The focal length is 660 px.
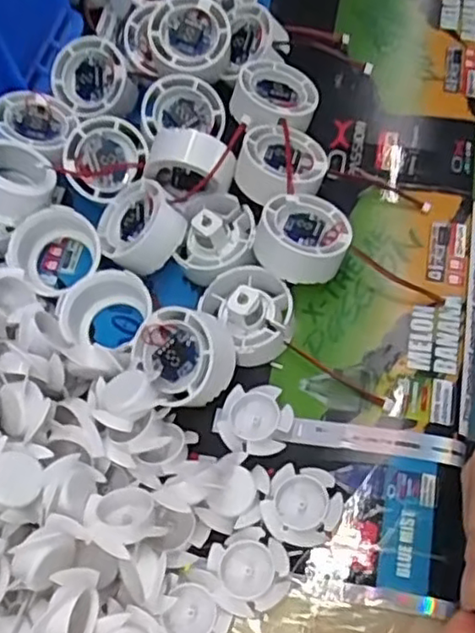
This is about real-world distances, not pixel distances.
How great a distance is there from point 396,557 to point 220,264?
0.19 m

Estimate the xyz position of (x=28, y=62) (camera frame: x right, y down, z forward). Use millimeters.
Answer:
(-144, -175, 472)

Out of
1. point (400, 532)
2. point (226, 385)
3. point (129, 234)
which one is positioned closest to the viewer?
point (400, 532)

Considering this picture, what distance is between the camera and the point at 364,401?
0.36 m

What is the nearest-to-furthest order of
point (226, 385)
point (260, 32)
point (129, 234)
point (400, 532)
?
point (400, 532) < point (226, 385) < point (129, 234) < point (260, 32)

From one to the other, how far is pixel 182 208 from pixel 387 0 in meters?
0.24

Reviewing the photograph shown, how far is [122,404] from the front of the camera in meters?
0.34

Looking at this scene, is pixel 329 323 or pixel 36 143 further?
pixel 36 143

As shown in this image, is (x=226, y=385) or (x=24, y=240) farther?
(x=24, y=240)

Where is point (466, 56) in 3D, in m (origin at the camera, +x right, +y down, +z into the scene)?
(0.161, -0.182, 0.465)

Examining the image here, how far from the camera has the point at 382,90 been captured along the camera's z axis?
18.13 inches

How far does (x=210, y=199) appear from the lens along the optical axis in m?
0.42

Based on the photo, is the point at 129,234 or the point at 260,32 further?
the point at 260,32

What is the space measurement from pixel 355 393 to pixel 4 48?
12.31 inches

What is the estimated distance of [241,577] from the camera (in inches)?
12.82

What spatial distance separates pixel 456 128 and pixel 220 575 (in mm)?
316

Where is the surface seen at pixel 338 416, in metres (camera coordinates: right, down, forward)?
(0.056, 0.055, 0.360)

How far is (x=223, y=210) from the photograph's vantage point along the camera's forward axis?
41.7 centimetres

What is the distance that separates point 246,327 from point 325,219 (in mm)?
81

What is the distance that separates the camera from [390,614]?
0.31 metres

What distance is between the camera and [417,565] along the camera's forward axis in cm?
31.8

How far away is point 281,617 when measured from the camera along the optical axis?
1.043 ft

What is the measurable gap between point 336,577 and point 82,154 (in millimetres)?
299
